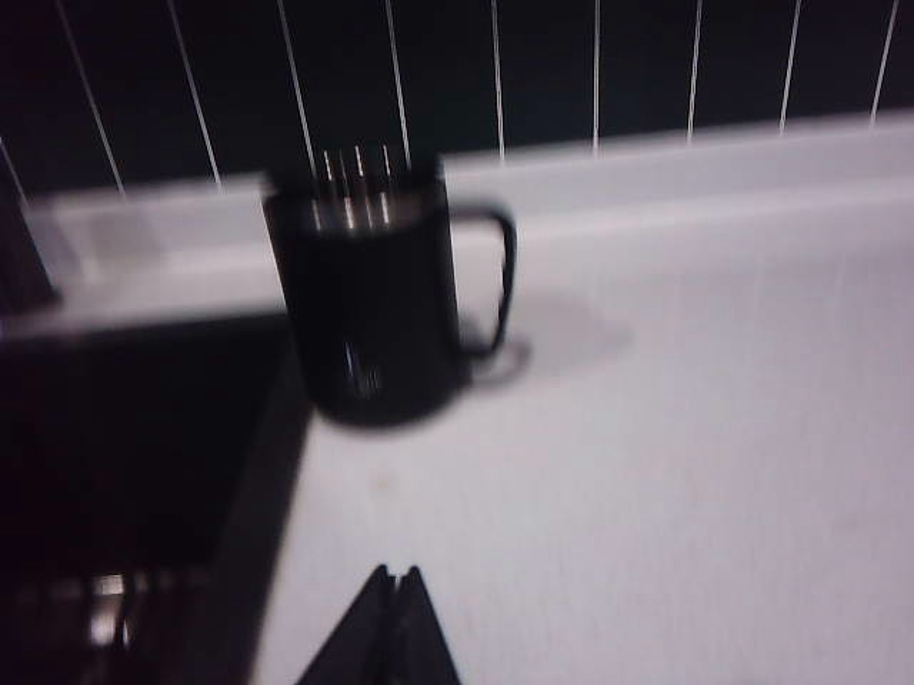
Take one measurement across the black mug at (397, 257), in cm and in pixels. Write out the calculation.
Real size ≈ 12.8 cm
Edges: (377, 171), (434, 408)
Size in the image = √((434 − 377)² + (408 − 171)²) = 244 px
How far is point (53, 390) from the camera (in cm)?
38.8
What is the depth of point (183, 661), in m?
0.213
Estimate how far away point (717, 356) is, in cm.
35.3
